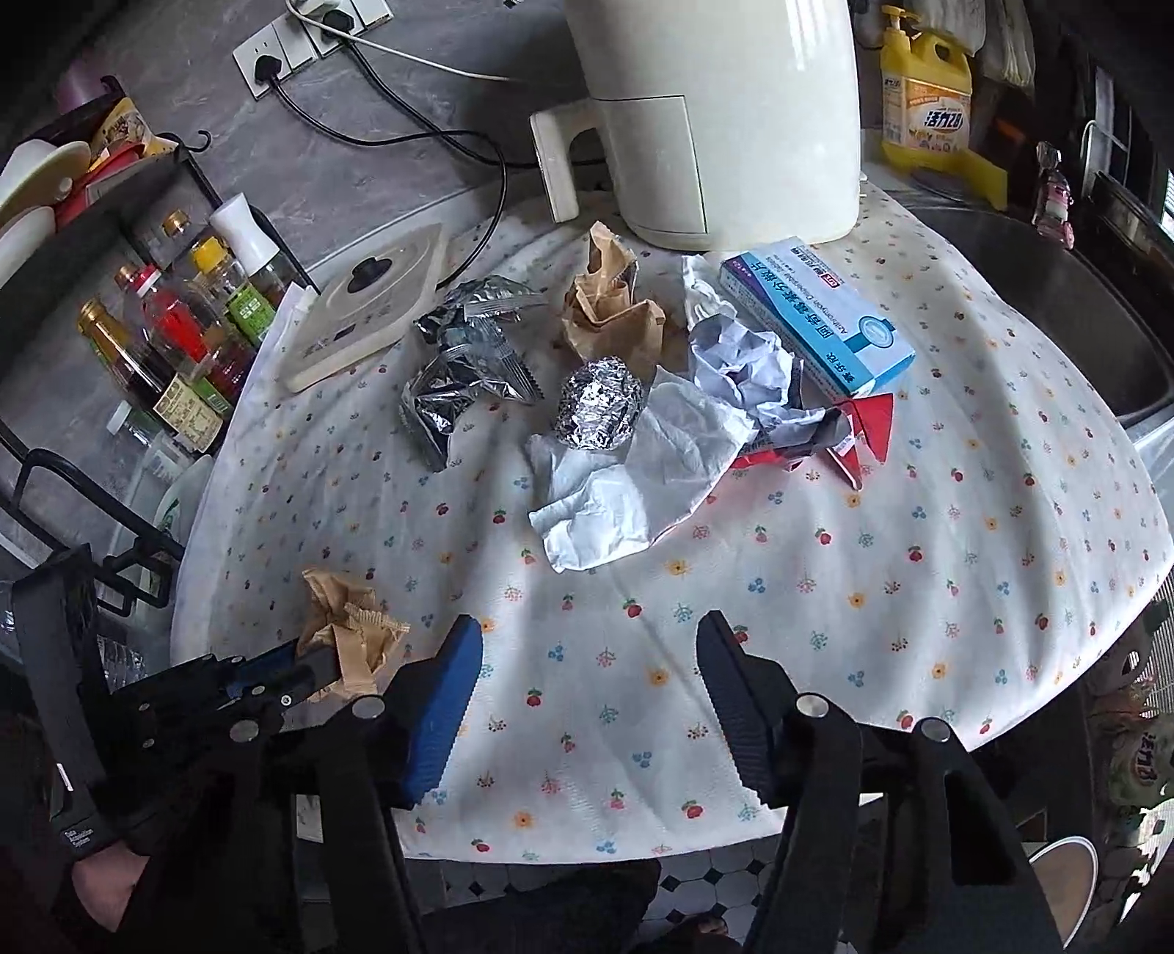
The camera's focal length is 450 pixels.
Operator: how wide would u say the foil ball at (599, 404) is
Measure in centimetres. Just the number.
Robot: 3.7
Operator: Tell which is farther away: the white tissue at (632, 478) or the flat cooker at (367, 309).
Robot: flat cooker
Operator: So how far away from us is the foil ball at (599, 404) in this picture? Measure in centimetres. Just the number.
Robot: 19.8
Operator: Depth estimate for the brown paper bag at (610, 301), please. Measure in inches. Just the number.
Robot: 9.1
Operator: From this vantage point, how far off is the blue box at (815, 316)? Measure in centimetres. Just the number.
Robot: 20.2
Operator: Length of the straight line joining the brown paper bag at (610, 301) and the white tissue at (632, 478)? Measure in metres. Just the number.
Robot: 0.101
